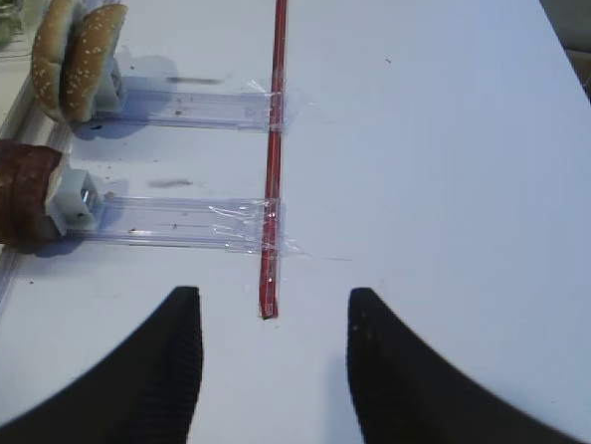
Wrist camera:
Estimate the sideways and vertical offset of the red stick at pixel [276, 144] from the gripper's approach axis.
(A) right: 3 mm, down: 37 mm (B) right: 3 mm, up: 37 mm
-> (A)
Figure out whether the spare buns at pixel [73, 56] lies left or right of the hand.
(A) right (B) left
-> (B)
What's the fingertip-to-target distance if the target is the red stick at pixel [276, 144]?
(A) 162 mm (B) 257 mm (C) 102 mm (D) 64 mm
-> (B)
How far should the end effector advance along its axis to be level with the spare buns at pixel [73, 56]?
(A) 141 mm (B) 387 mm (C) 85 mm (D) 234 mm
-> (D)
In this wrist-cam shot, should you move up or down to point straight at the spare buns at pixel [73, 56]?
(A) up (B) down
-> (A)
